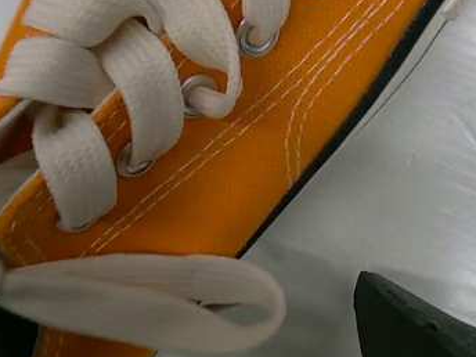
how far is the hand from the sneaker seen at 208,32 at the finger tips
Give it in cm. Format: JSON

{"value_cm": 7.5}

